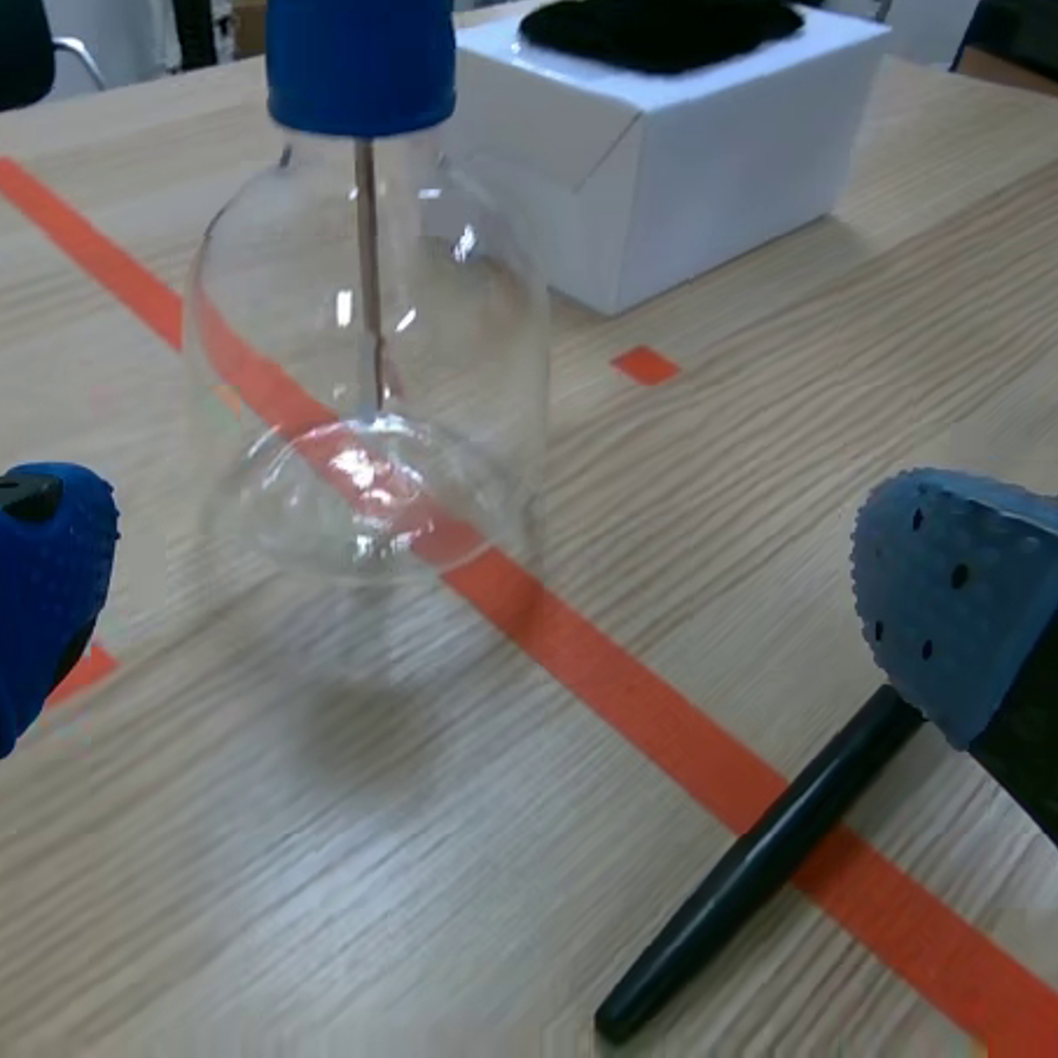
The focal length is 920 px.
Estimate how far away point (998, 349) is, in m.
0.33
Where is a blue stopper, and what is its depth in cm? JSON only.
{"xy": [360, 52], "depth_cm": 17.4}
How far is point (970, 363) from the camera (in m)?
0.32
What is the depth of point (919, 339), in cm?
33.5
